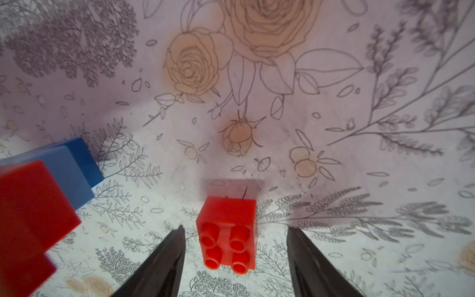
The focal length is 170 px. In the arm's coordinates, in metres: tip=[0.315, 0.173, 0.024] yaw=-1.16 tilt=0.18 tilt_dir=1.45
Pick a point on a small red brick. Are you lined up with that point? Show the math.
Small red brick: at (227, 231)
Spot straight below the gripper: (243, 242)
Offset right in the image ~ -0.009 m
Offset up in the image ~ 0.010 m
Image right, in the arm's axes = (cos(yaw), sin(yaw)) = (cos(-1.16), sin(-1.16)) = (0.399, -0.917)
Image up, in the arm's axes = (-sin(yaw), cos(yaw)) = (0.917, 0.399)
Move = offset right * image right + offset up * image up = -0.009 * (0.399, -0.917) + 0.010 * (0.917, 0.399) = (0.006, 0.012) m
New position = tip + move = (0.315, 0.173) + (0.006, 0.012) = (0.321, 0.185) m
Distance to move = sqrt(0.006**2 + 0.012**2) = 0.013 m
Lined up (within 0.02 m)? 0.013 < 0.02, so yes
